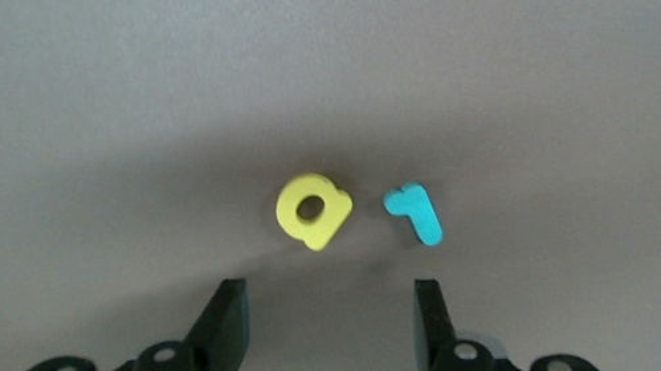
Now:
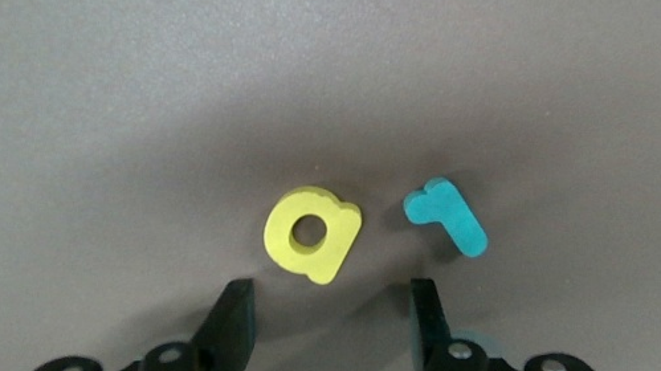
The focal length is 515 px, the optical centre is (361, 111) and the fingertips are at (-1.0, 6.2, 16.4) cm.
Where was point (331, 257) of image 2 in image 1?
[325, 230]
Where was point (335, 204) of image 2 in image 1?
[334, 190]
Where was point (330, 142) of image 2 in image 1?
[336, 143]
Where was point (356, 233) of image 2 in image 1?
[347, 215]
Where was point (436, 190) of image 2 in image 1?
[410, 191]
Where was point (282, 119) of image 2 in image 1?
[302, 120]
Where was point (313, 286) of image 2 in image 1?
[306, 251]
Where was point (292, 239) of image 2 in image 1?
[298, 212]
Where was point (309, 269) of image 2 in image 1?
[307, 237]
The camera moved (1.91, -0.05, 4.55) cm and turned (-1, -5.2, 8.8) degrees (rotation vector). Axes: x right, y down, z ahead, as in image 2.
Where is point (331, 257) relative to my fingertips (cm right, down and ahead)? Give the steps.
Match in image 1: (325, 230)
Lens distortion: small
Corrected for the turn = (325, 230) rotated by (1, 5.2, -8.8) degrees = (390, 221)
Disparity in x = 390 − 331 = 59 px
Pixels from centre = 390 − 361 = 29 px
Depth = (focal length × move right − pixels from centre × move ahead) ÷ disparity = (515 × 1.91 − 29 × 4.55) ÷ 59 = (983.65 − 131.95) ÷ 59 = 851.7 ÷ 59 = 14.4 cm
Right of the camera = (x − centre x) × depth ÷ focal length = (331 − 361) × 14.4 ÷ 515 = -0.8 cm
Down from the camera = (y − centre y) × depth ÷ focal length = (257 − 111) × 14.4 ÷ 515 = 4.1 cm
Offset = (right, down, depth) − fingertips = (-0.8, 4.1, 14.4) − (-1.0, 6.2, 16.4) = (0.2, -2.1, -2.0) cm
Between the fingers? no
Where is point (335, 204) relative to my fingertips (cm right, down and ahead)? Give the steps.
Match in image 1: (334, 190)
Lens distortion: small
Corrected for the turn = (334, 190) rotated by (1, 5.2, -8.8) degrees = (392, 180)
Disparity in x = 392 − 335 = 57 px
Pixels from centre = 392 − 361 = 31 px
Depth = (focal length × move right − pixels from centre × move ahead) ÷ disparity = (515 × 1.91 − 31 × 4.55) ÷ 57 = (983.65 − 141.05) ÷ 57 = 842.6 ÷ 57 = 14.8 cm
Right of the camera = (x − centre x) × depth ÷ focal length = (335 − 361) × 14.8 ÷ 515 = -0.7 cm
Down from the camera = (y − centre y) × depth ÷ focal length = (204 − 111) × 14.8 ÷ 515 = 2.7 cm
Offset = (right, down, depth) − fingertips = (-0.7, 2.7, 14.8) − (-1.0, 6.2, 16.4) = (0.3, -3.5, -1.6) cm
Between the fingers? no
